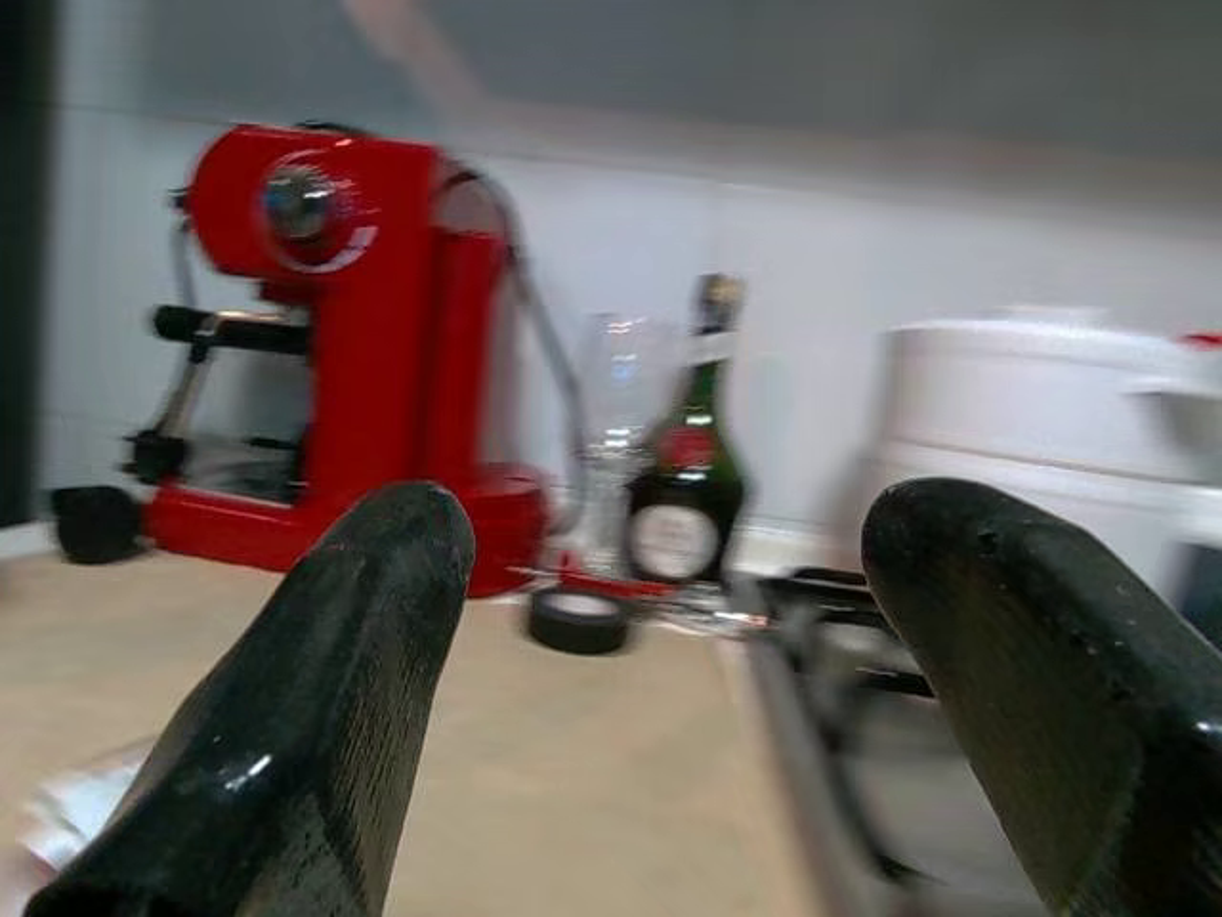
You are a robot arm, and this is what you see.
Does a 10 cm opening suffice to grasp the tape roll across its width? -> Yes.
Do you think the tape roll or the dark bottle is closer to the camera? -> The tape roll, by the look of it.
